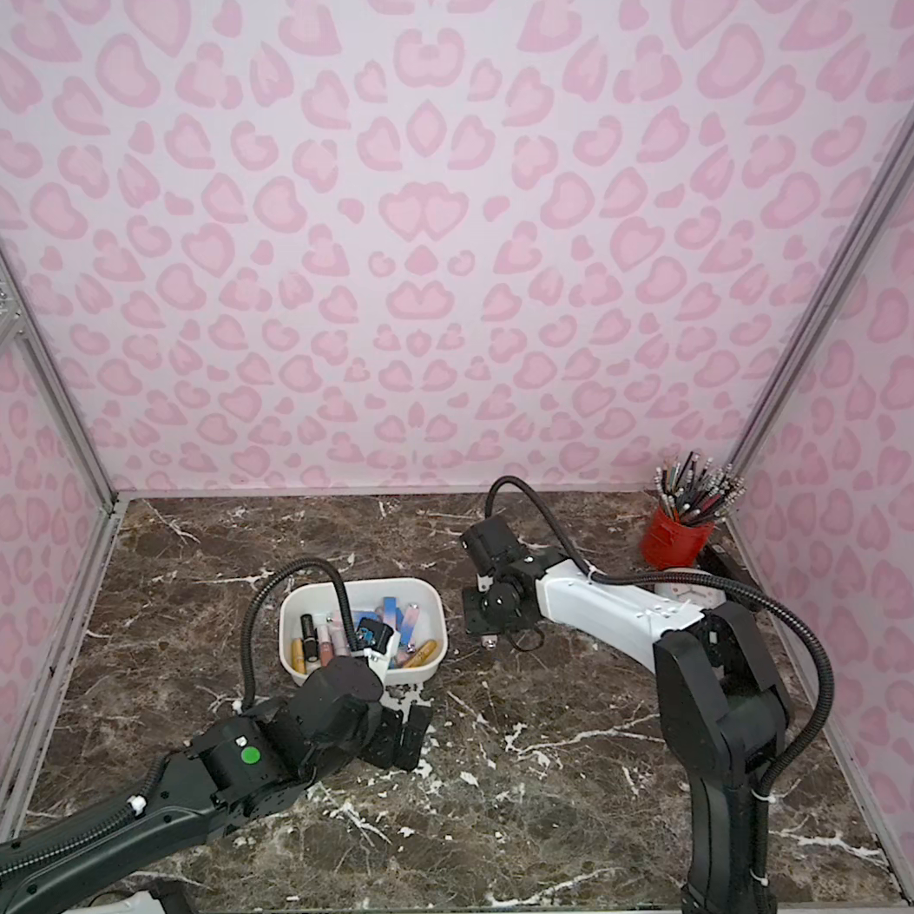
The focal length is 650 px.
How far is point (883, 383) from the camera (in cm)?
89.7
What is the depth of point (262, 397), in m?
1.120
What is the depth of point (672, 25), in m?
0.745
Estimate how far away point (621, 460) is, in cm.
123.5
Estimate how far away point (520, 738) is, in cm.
92.6
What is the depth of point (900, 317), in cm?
86.7
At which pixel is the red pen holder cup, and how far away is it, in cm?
(667, 543), 105.5 cm
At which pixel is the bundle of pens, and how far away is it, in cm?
(693, 491), 104.7 cm
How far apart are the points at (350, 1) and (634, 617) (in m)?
0.741
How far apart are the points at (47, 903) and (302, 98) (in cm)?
87.5
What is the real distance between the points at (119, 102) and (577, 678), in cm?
98.7
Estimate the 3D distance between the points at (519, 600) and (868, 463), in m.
0.606
